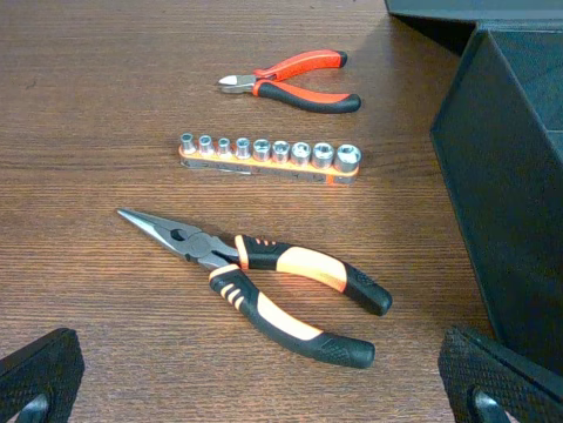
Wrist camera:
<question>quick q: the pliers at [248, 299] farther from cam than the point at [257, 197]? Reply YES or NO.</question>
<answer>NO</answer>
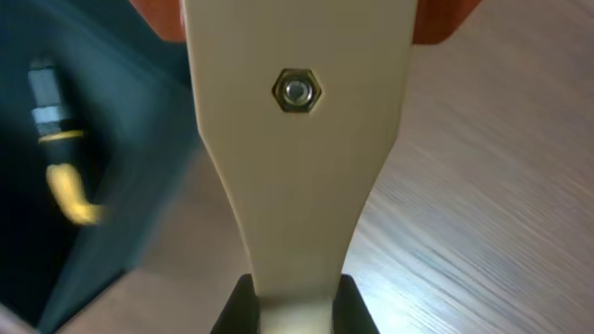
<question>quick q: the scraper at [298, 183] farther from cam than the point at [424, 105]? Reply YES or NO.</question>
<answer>NO</answer>
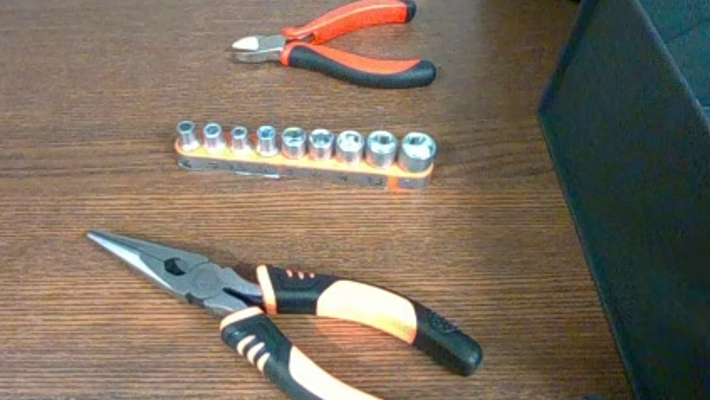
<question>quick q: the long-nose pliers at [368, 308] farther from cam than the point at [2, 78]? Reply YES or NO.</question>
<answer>NO</answer>
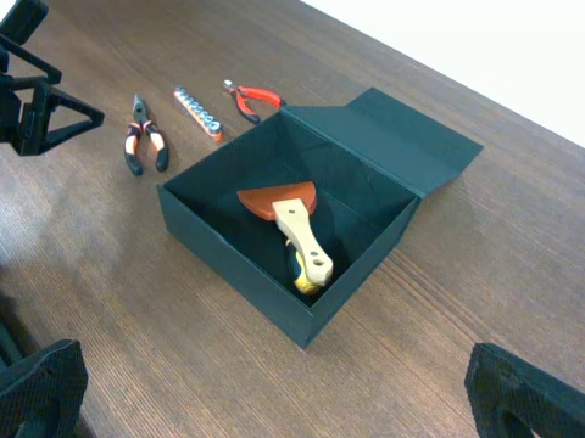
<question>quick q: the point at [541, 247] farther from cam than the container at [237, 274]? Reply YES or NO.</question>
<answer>YES</answer>
